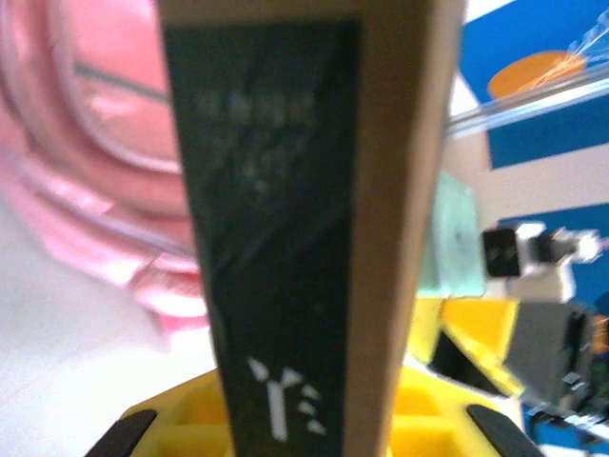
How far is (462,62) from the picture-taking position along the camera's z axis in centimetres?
68.2

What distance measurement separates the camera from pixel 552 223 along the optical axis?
2.347ft

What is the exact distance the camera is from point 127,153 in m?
0.237

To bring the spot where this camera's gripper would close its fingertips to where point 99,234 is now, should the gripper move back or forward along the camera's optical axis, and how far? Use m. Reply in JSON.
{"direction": "forward", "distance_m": 0.140}

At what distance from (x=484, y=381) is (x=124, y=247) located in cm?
26.5

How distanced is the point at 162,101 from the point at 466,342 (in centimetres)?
25.0

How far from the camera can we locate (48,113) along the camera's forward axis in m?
0.216

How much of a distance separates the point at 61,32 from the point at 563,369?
0.347 meters

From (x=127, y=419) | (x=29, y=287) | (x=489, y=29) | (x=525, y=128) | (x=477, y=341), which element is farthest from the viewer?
(x=525, y=128)

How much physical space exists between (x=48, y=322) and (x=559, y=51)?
83.0 cm

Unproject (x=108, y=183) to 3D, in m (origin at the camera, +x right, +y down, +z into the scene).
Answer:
(-0.125, -0.028, 0.237)

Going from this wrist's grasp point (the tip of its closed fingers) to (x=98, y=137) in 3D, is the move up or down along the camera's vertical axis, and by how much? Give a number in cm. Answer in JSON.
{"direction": "up", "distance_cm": 9.0}

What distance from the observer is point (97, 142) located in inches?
9.08

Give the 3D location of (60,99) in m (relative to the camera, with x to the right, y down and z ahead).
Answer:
(-0.146, -0.076, 0.220)

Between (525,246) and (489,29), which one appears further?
(489,29)

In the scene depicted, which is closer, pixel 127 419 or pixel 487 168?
pixel 127 419

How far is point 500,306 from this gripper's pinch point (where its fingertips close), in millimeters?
149

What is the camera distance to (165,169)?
0.264m

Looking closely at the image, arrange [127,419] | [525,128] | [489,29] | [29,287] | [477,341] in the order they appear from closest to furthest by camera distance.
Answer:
1. [127,419]
2. [477,341]
3. [29,287]
4. [489,29]
5. [525,128]

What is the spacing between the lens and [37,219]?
0.232m

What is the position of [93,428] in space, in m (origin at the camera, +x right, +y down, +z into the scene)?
(-0.144, 0.137, 0.253)

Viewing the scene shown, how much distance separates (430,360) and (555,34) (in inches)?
24.37

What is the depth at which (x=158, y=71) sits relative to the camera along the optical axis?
263 mm

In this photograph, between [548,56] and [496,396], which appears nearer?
[496,396]

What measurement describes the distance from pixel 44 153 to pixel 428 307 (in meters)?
0.285

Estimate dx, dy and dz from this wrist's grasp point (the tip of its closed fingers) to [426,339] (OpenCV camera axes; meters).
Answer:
(0.095, 0.054, 0.203)

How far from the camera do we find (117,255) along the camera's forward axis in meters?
0.242
